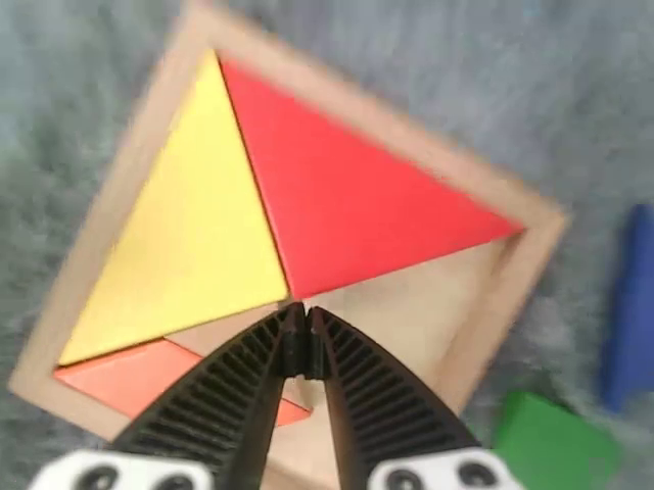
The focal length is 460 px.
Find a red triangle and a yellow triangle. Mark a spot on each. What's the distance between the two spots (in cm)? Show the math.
Red triangle: at (355, 214), depth ~ 13.4 cm
Yellow triangle: at (191, 260), depth ~ 13.5 cm
Difference in the image plane ~ 4.9 cm
Depth difference = 13.5 - 13.4 = 0.1 cm
Total distance = sqrt(difference in the image plane**2 + depth difference**2) = sqrt(4.9**2 + 0.1**2) = 4.9 cm
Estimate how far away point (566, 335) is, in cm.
14.7
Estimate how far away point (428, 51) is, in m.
0.139
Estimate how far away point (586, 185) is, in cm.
14.3
